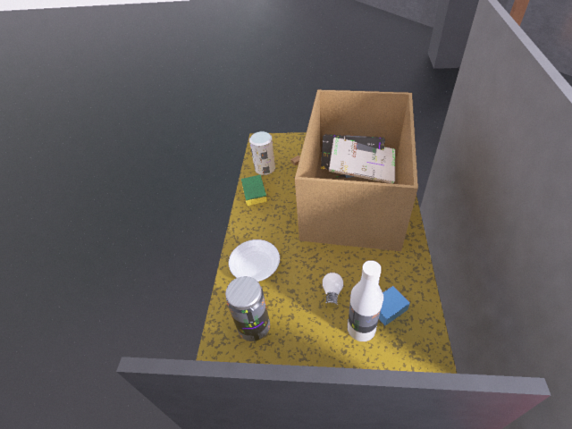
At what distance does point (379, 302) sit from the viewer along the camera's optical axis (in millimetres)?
682

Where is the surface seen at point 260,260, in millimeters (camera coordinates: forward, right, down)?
(939, -65, 117)

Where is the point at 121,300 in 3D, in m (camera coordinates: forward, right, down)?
(1.869, -0.833, 0.435)

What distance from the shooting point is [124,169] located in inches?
101.61

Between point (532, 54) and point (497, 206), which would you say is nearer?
point (532, 54)

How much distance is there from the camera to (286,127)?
2778 millimetres

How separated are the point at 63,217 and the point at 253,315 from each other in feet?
6.80

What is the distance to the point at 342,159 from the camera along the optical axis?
102.6 centimetres

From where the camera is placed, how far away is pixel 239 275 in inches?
35.47

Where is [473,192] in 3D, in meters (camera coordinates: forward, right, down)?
(0.995, 0.503, -0.059)

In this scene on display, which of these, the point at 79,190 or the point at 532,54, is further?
the point at 79,190

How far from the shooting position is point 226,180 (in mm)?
2421

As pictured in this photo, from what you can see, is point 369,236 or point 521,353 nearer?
point 521,353

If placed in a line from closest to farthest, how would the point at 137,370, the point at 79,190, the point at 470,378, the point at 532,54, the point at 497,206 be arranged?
1. the point at 470,378
2. the point at 137,370
3. the point at 532,54
4. the point at 497,206
5. the point at 79,190

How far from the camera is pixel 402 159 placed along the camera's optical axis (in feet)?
3.35

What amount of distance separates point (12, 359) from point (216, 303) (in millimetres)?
1445

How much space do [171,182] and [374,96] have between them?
174.1 centimetres

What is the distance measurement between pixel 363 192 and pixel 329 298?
0.24m

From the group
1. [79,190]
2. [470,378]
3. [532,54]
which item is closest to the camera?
[470,378]

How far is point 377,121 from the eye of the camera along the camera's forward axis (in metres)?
1.09

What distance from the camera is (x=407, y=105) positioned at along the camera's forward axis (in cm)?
101.4

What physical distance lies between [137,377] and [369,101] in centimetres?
88.6

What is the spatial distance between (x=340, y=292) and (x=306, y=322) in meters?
0.11
